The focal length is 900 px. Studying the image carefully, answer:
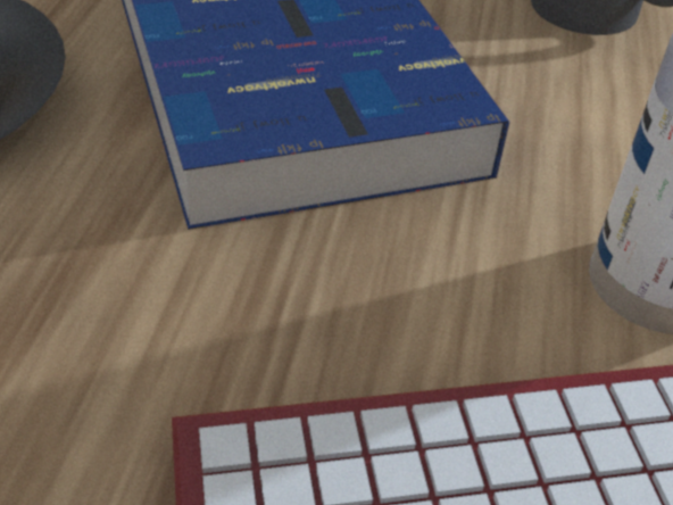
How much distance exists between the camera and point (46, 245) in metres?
0.39

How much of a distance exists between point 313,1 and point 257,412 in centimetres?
25.7

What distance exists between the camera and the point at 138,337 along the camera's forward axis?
1.180 feet

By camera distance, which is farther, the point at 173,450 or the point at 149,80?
the point at 149,80

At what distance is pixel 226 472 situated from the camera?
30.2 cm

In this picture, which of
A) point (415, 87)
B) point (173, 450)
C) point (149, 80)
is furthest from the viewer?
point (149, 80)

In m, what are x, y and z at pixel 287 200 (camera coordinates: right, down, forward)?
(-0.023, -0.024, 0.415)

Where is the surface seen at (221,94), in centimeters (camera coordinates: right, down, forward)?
(-5.4, -7.4, 42.2)

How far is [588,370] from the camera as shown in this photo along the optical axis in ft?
1.19

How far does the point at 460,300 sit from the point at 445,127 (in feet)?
0.27

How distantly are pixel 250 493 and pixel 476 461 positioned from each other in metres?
0.08

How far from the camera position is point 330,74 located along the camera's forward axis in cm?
43.9

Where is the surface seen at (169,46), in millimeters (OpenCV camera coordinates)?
(-83, -103, 449)

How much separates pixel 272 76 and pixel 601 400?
0.710ft

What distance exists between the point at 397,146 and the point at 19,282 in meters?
0.18

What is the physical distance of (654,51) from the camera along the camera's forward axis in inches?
21.27

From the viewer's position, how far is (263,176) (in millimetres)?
401

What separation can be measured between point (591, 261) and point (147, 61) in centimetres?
24.7

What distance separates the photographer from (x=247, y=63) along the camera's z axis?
0.44 meters

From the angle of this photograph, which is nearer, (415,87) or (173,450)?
(173,450)

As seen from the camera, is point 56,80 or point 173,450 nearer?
point 173,450

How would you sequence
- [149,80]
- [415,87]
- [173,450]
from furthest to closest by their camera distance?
[149,80] → [415,87] → [173,450]

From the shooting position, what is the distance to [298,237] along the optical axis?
0.41 m
